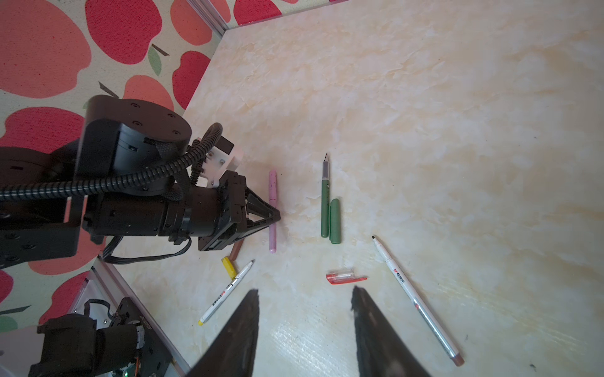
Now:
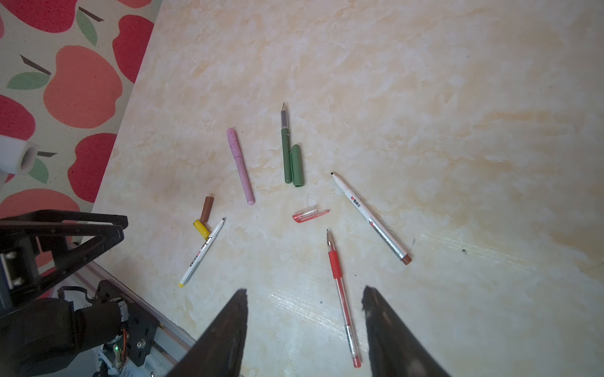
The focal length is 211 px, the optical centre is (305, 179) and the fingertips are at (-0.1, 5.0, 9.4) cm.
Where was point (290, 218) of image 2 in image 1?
[323, 276]
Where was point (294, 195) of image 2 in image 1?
[329, 252]
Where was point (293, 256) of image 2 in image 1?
[323, 320]
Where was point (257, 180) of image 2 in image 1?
[291, 227]
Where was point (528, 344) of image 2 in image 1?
out of view
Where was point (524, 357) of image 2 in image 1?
out of view
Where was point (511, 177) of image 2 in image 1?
[595, 287]
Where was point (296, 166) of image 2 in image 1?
[334, 222]
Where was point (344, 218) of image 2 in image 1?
[384, 291]
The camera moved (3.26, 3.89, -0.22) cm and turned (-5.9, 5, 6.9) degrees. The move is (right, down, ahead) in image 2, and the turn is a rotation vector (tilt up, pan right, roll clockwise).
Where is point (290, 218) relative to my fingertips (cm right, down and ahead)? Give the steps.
Same point in image 1: (323, 276)
Lens distortion: small, but non-square pixels can throw off triangulation
Estimated depth ~ 30.0 cm
Right of the camera ~ -2.0 cm
Down from the camera ~ 5.2 cm
Offset = (right, down, depth) - fingertips = (-2.0, 5.2, 30.0) - (-0.1, 5.0, 9.4) = (-1.9, 0.2, 20.6) cm
Between the fingers? no
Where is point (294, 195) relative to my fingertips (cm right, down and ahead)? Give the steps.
Same point in image 1: (329, 252)
Lens distortion: small, but non-square pixels can throw off triangulation
Estimated depth ~ 30.4 cm
Right of the camera = (x - centre x) * depth / focal length = (294 - 305) * 30.4 / 211 = -1.6 cm
Down from the camera = (y - centre y) * depth / focal length = (195 - 179) * 30.4 / 211 = 2.3 cm
Offset = (right, down, depth) - fingertips = (-1.6, 2.3, 30.4) - (-0.1, 5.0, 9.4) = (-1.5, -2.7, 21.0) cm
Between the fingers? no
